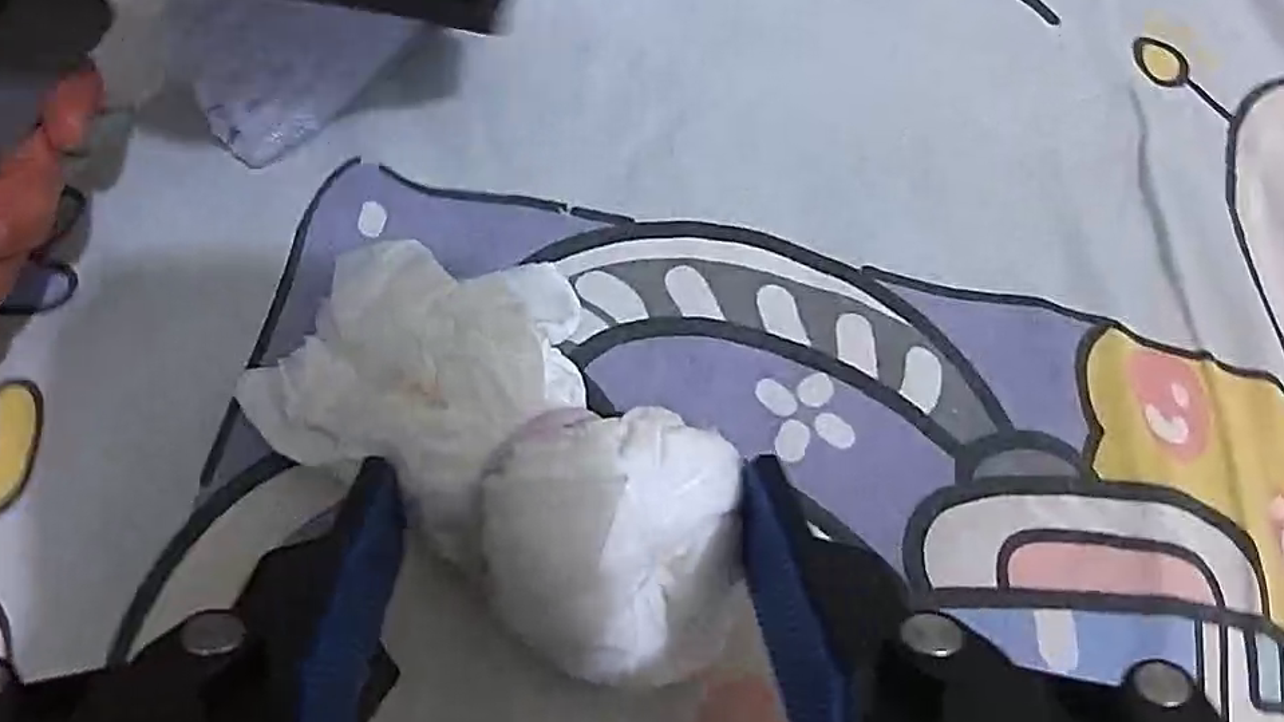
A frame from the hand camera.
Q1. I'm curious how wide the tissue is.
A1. 3.7 centimeters

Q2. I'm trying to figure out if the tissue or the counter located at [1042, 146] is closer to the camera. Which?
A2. the tissue

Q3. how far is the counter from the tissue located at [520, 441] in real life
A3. 15.9 centimeters

